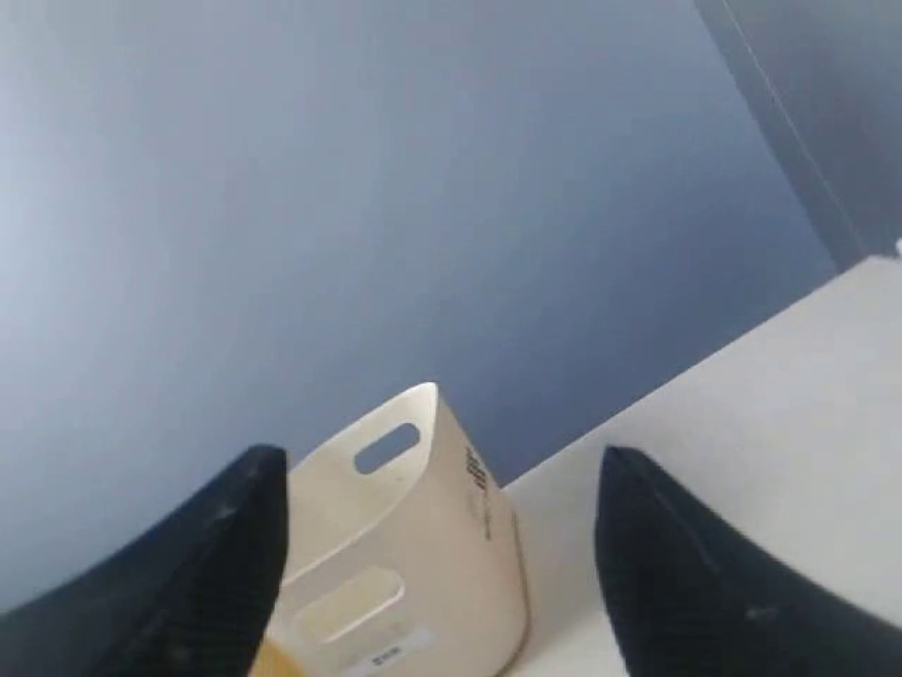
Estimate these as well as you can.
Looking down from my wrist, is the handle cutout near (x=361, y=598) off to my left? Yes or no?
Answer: yes
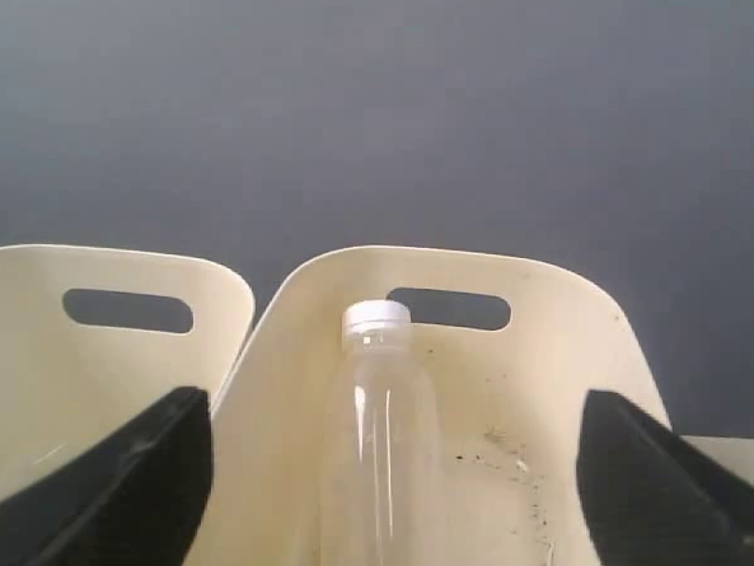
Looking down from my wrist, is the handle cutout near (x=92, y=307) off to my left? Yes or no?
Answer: yes
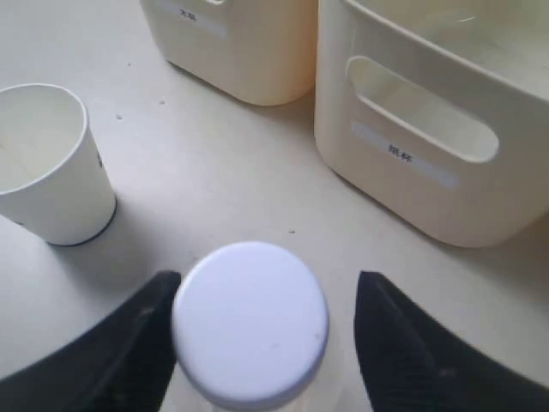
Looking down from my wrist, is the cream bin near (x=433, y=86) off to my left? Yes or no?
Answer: no
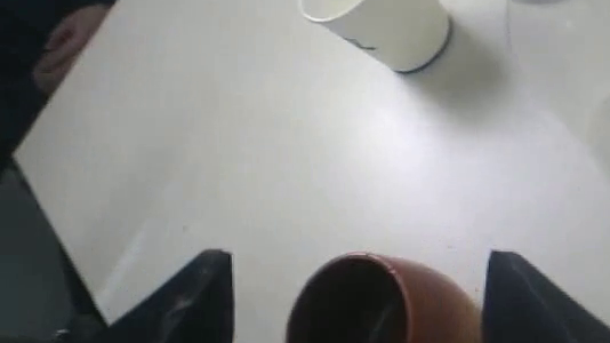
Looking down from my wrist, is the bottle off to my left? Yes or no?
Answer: no
